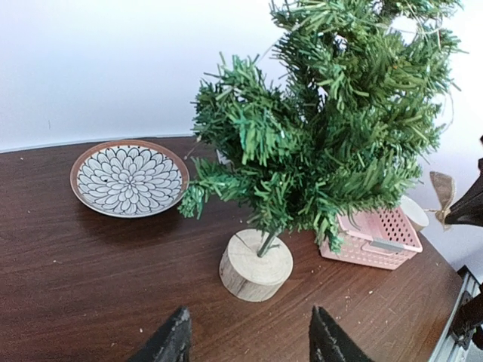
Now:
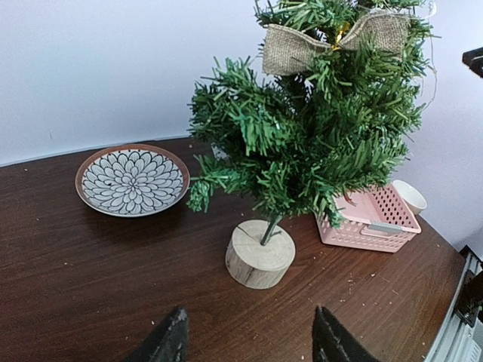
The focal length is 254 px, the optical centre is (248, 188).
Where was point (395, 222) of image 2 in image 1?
[397, 240]
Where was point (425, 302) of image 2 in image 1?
[421, 323]
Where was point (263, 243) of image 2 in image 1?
[259, 255]
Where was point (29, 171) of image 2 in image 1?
[25, 160]
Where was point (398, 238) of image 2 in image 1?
[399, 256]
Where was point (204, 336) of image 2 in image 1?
[193, 348]
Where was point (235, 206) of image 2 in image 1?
[234, 212]
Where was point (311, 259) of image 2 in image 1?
[309, 272]
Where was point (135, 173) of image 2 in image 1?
[133, 171]
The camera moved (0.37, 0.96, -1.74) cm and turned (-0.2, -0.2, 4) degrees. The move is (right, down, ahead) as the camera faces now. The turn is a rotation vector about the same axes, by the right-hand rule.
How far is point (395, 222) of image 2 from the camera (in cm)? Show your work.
Match in image 1: (397, 240)
Lens distortion: too large to triangulate
Depth by eye ≈ 50.4 cm
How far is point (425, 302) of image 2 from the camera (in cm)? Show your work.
Match in image 1: (421, 323)
Lens distortion: too large to triangulate
Depth by eye ≈ 38.2 cm
